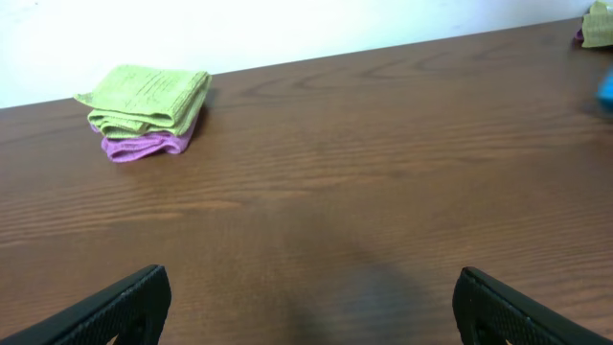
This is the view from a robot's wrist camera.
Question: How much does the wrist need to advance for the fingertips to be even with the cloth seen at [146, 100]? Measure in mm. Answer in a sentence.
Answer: For the fingertips to be even with the cloth seen at [146, 100], the arm must advance 321 mm.

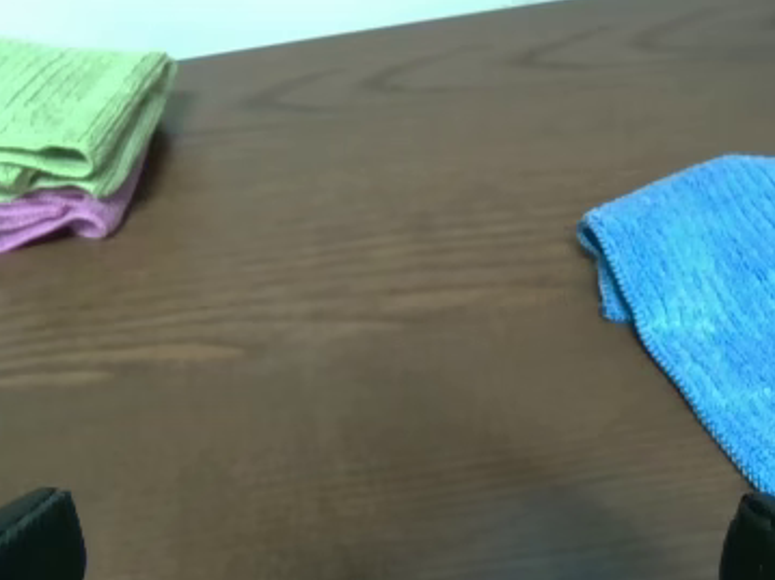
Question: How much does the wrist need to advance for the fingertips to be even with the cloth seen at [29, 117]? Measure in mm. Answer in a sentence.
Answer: For the fingertips to be even with the cloth seen at [29, 117], the arm must advance 321 mm.

